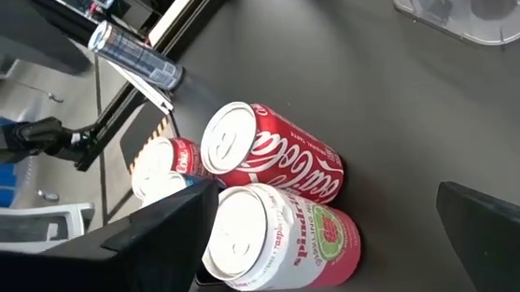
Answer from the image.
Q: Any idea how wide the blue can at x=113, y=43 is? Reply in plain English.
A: About 0.049 m, judging by the image.
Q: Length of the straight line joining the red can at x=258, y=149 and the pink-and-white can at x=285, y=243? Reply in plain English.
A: Approximately 0.063 m.
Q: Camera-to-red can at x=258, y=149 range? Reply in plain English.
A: It's roughly 0.201 m from the lens.
